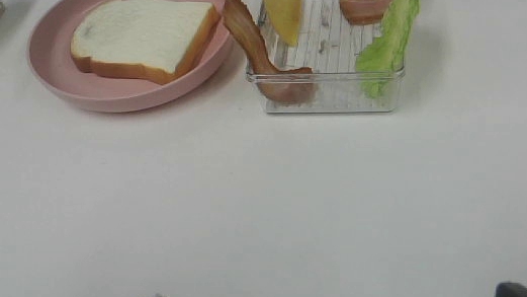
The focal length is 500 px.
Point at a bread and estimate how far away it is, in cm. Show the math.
Pixel: (152, 40)
Edge pixels: (73, 36), (205, 44)
Size in pixels = sqrt((205 - 73)^2 + (44 - 36)^2) = 132 px
Physical size: about 13.4 cm
Distance from the camera = focal length * physical size / size in pixels = 500 * 13.4 / 132 = 50.8 cm
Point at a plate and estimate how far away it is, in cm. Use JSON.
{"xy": [86, 90], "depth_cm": 47.6}
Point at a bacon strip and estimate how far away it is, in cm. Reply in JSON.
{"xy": [362, 9], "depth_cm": 51.5}
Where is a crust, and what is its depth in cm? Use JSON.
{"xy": [108, 70], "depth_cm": 47.7}
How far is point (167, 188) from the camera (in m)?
0.412
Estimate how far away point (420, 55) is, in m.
0.476
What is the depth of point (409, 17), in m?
0.394
